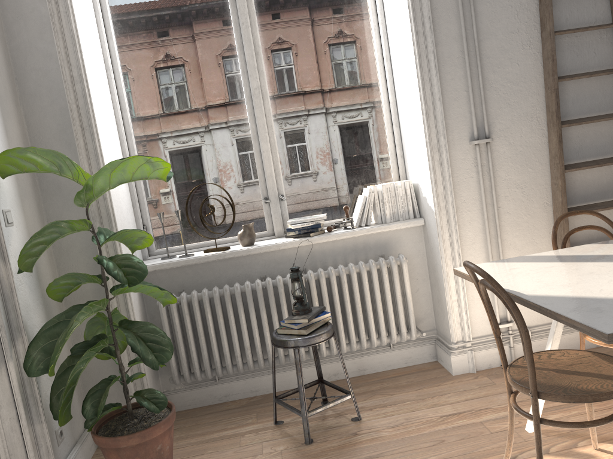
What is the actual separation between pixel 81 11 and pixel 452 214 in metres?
2.36

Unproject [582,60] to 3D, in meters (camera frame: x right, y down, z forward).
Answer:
(1.61, -1.01, 3.10)

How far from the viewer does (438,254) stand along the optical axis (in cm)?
316

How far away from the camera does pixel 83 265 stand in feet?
9.54

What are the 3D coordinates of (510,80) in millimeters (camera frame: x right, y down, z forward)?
(1179, -888, 3061)

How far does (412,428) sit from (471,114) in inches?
69.3

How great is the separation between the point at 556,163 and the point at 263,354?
6.87 ft

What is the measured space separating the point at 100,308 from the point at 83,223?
1.30 ft

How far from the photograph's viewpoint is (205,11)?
10.9 feet

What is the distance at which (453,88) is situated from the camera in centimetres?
303

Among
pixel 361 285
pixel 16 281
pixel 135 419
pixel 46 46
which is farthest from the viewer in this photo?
pixel 361 285

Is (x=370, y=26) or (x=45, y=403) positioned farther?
(x=370, y=26)

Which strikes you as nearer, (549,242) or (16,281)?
(16,281)

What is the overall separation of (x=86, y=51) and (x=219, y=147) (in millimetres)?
943

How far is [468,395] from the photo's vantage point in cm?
290

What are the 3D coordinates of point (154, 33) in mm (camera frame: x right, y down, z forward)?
(-949, -1250, 3308)

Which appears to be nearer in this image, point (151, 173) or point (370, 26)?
point (151, 173)

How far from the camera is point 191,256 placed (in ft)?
10.5

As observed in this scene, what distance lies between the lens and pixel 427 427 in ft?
8.63

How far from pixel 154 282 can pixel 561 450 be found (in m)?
2.32

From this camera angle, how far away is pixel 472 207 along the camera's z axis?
3112 mm

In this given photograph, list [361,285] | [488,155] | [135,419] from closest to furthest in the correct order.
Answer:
[135,419], [488,155], [361,285]

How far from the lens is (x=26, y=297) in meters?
2.48
